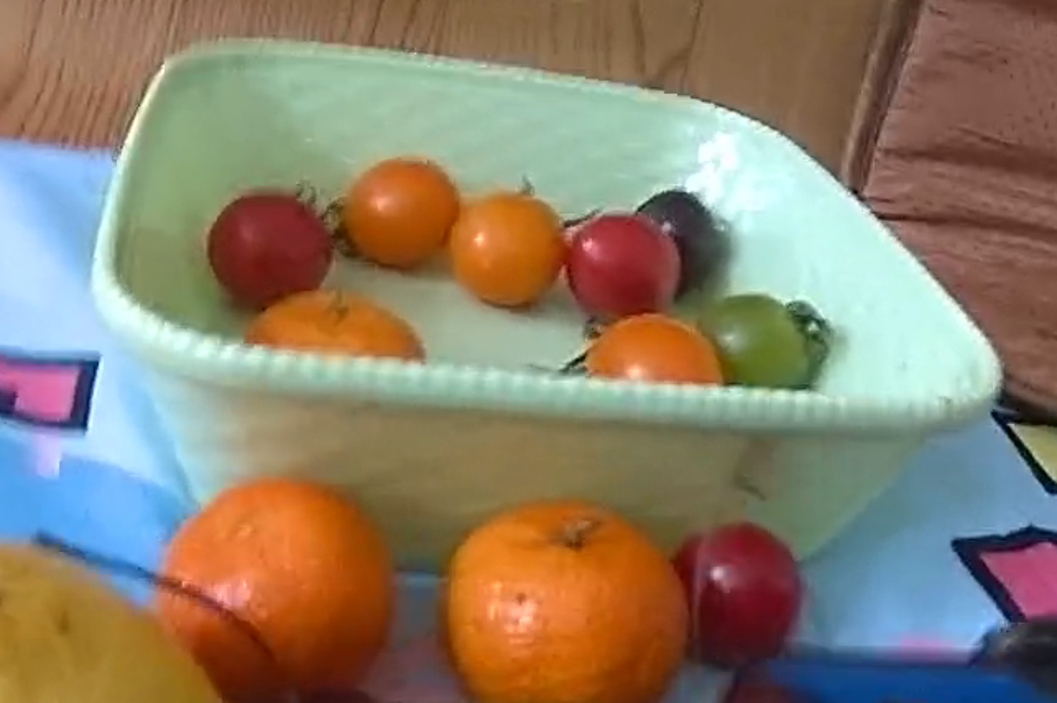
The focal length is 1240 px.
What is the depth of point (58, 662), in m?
0.105
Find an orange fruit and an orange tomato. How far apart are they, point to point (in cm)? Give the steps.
Orange fruit: at (559, 605), depth ≈ 16.3 cm
Orange tomato: at (505, 240), depth ≈ 26.2 cm
Offset across the image ≈ 6.9 cm
Depth offset = 26.2 - 16.3 = 9.9 cm
Straight-line distance = √(offset across the image² + depth offset²) = √(6.9² + 9.9²) = 12.1 cm
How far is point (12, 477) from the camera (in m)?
0.186
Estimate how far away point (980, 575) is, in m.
0.235
